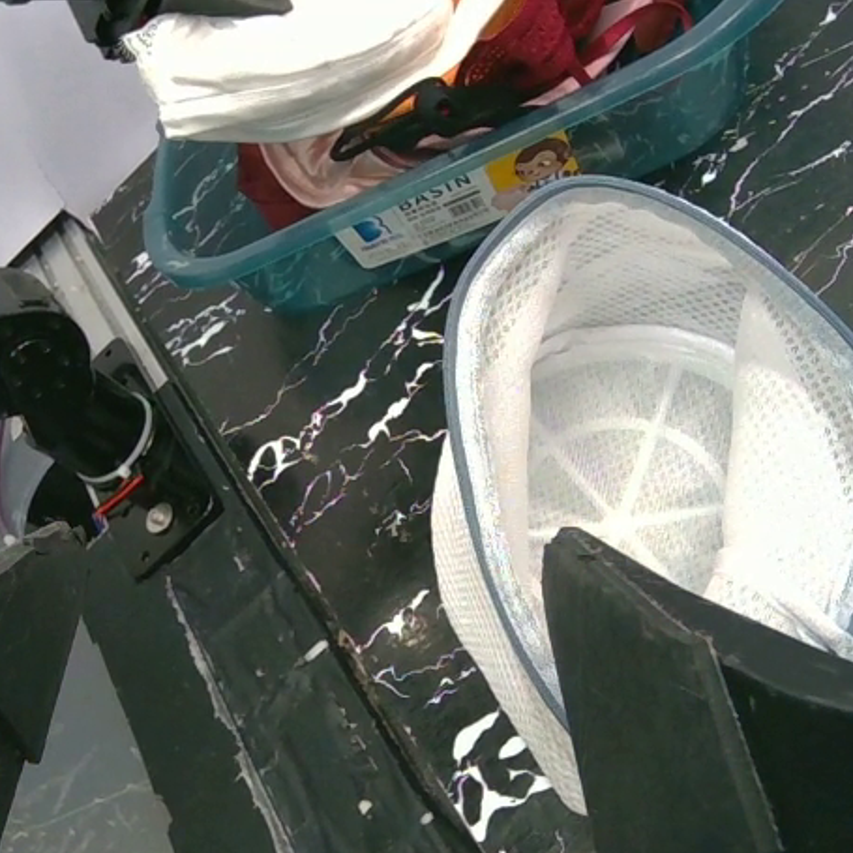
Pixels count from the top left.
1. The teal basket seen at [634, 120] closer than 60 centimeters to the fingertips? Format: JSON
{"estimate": true}
